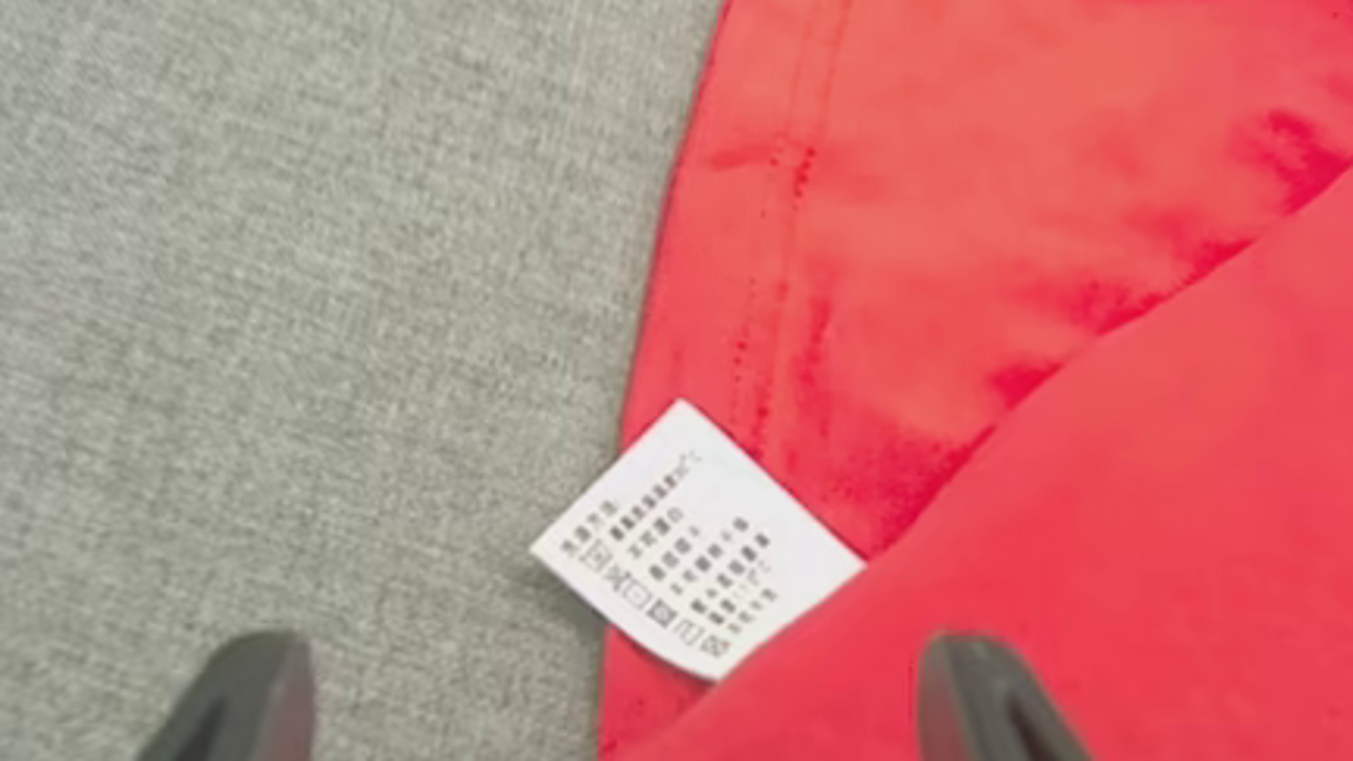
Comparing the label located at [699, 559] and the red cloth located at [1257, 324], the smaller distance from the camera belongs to the label.
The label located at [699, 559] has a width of 25 millimetres.
